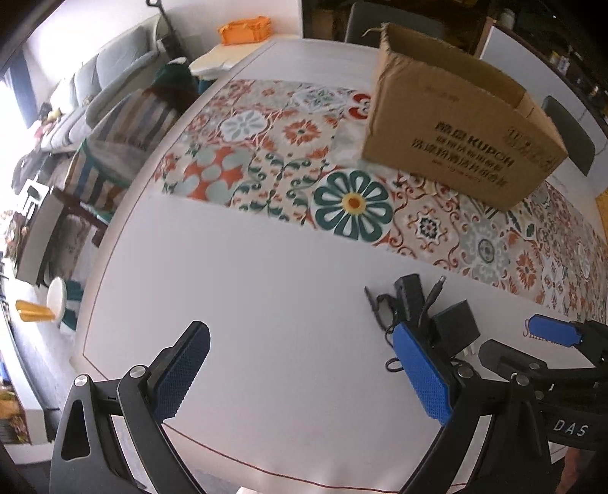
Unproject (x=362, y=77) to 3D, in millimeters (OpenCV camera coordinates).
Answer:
(119, -354, 345)

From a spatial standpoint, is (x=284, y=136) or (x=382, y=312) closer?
(x=382, y=312)

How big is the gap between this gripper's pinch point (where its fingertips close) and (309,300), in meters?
0.088

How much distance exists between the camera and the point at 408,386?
0.185 m

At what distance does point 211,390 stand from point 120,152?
15.97 inches

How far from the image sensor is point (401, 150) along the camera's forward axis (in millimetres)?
228

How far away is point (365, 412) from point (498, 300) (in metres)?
0.202

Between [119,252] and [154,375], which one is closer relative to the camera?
[154,375]

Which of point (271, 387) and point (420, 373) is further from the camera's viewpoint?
point (271, 387)

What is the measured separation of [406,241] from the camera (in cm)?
23.2

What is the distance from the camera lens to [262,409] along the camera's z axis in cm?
18.6

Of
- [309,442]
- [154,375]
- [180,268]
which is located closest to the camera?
[154,375]

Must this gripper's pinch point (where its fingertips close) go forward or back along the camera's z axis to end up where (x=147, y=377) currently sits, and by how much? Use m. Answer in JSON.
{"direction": "back", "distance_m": 0.068}

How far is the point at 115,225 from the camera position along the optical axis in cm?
25.1

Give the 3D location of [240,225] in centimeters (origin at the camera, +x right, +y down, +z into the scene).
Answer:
(-6.6, -3.5, 24.5)

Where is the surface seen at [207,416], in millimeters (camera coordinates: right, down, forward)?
(-95, 159, 183)

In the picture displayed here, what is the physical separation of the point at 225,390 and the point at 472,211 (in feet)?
1.170

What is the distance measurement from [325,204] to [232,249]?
110 mm

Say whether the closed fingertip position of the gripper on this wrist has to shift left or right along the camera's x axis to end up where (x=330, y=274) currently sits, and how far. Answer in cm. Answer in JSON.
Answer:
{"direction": "right", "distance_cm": 2.8}

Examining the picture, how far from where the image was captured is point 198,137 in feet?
0.978

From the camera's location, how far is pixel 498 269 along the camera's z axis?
216 mm

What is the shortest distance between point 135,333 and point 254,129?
12.31 inches

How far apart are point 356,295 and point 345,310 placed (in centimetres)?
1.8

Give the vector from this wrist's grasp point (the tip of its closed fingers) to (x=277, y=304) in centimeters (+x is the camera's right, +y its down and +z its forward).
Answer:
(-2.3, 0.9, 8.7)

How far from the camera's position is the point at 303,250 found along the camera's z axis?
233 millimetres

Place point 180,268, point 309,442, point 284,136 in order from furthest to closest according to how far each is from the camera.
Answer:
point 284,136
point 180,268
point 309,442

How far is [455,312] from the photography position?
0.584ft
